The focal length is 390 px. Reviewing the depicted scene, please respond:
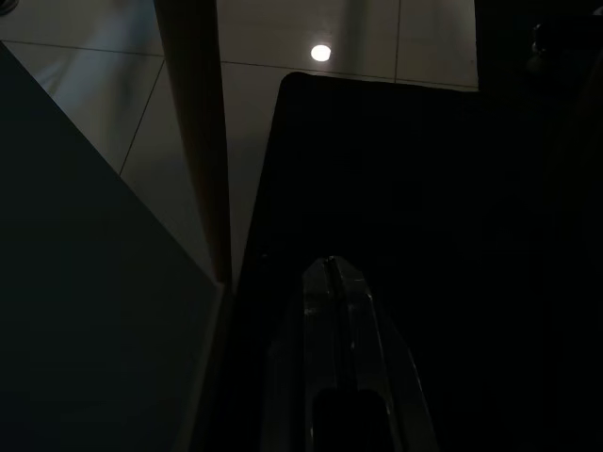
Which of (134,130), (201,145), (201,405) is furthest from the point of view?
(134,130)

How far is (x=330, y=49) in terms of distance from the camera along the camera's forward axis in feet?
3.261

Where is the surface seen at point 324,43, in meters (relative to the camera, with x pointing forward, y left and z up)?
(1.002, -0.062, 0.469)

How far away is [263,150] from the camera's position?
0.879m

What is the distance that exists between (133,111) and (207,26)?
703mm

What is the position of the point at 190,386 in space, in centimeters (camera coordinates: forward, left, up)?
(59.9, 17.1, -25.4)

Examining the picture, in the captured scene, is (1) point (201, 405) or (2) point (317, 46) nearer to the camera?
(1) point (201, 405)

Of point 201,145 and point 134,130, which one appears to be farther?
point 134,130

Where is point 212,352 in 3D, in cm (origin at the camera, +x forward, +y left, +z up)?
(64.8, 14.9, -21.7)

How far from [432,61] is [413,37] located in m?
0.095

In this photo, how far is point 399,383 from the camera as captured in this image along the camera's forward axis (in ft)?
0.231

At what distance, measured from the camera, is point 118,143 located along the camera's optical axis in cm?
90.9

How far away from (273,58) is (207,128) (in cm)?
65.2

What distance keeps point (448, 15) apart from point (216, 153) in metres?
0.894

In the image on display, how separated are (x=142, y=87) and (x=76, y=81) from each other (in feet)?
0.588

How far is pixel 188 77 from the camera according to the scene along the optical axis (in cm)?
36.7

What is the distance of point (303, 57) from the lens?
0.985 meters

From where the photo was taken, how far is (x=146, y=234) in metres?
0.392

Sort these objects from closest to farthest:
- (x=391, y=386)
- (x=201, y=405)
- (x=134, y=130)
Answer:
(x=391, y=386), (x=201, y=405), (x=134, y=130)

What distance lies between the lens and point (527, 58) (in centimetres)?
94.5

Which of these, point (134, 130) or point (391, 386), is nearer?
point (391, 386)

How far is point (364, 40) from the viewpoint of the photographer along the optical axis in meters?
1.003

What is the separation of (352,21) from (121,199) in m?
0.920
